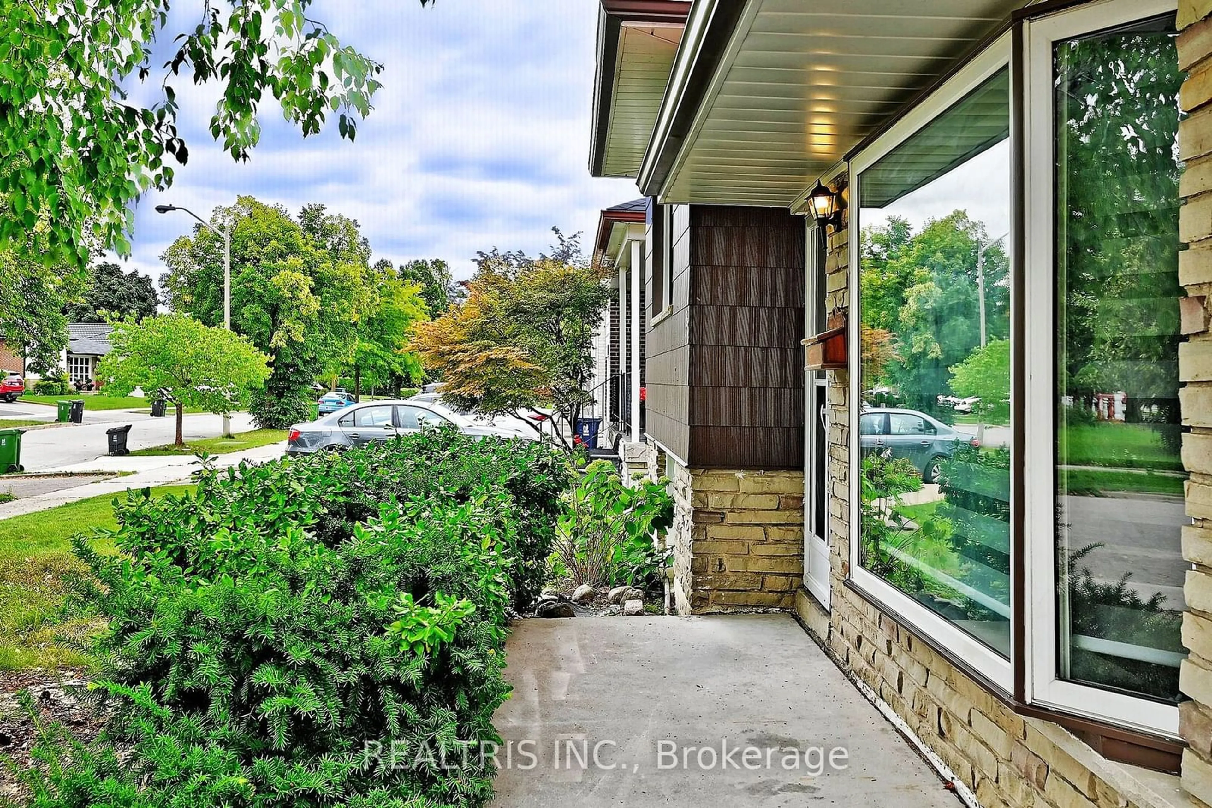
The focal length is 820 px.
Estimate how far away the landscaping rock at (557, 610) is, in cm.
581.6
